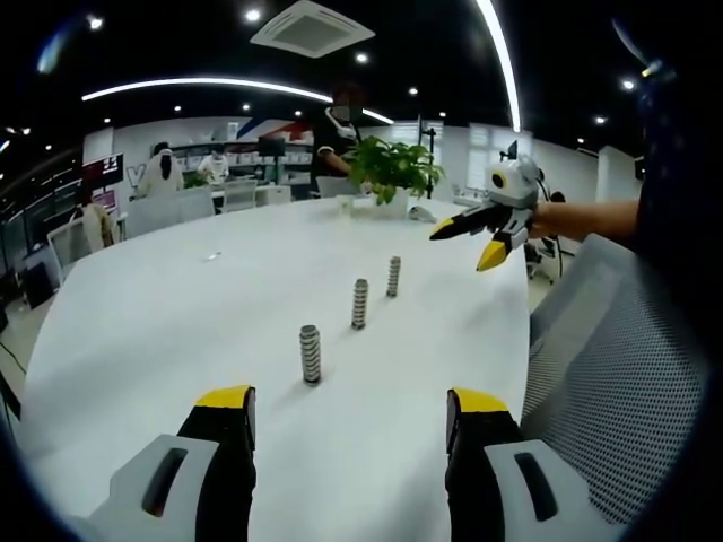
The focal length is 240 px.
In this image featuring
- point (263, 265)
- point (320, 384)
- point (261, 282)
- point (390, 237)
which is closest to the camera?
point (320, 384)

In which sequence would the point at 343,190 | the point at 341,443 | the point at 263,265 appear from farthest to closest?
1. the point at 343,190
2. the point at 263,265
3. the point at 341,443

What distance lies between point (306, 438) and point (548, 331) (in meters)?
0.317

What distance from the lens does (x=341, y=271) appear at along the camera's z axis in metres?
0.422

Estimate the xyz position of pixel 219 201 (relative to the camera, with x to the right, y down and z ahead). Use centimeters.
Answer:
(-183.4, -102.7, 265.2)

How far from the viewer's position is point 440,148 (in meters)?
4.456

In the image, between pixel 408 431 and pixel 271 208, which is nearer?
pixel 408 431

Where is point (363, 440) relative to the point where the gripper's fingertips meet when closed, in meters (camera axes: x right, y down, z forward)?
(-0.001, 0.059, 0.030)

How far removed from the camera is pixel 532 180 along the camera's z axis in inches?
10.06

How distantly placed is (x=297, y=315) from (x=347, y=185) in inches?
54.07

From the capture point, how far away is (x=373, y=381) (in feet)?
0.662

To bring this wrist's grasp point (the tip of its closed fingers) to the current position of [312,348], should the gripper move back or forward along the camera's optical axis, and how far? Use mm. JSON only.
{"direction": "forward", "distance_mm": 64}

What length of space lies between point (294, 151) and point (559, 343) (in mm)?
5050

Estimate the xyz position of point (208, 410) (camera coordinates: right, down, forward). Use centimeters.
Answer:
(-6.2, 5.4, 7.3)

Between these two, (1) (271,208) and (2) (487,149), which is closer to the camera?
(1) (271,208)

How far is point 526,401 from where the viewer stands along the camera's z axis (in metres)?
0.190

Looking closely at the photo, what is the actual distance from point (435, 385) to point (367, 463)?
3.85 inches

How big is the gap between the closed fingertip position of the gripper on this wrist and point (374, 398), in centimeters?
8.0

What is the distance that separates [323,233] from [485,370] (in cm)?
56.5

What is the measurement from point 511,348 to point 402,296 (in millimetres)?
174

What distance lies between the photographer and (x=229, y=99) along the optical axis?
333.1 centimetres

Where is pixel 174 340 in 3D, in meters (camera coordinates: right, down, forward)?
(-0.219, 0.072, 0.215)

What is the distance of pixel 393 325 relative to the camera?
0.281m

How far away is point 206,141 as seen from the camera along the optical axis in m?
3.464

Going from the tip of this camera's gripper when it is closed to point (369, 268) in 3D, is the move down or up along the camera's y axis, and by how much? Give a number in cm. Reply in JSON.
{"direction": "up", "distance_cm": 8.0}

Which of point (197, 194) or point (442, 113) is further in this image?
point (442, 113)

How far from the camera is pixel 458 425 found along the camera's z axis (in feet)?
0.254
